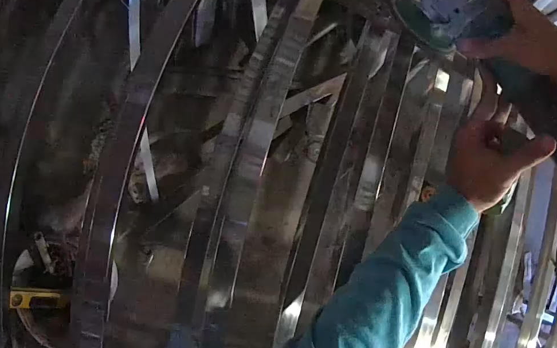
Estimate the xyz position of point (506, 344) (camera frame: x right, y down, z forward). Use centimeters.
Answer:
(34.8, 27.3, 42.4)

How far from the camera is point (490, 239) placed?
1.400 ft

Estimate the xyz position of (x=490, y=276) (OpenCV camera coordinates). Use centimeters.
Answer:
(29.6, 14.5, 42.0)

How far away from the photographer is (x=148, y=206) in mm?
1120

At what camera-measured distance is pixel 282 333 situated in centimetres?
40.8

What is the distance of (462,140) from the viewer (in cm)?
31.9

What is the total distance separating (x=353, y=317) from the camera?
0.287m

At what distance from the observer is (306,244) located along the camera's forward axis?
16.84 inches

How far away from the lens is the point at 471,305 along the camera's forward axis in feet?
1.404

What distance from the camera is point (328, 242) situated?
1.315 feet

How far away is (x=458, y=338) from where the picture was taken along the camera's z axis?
1.411ft
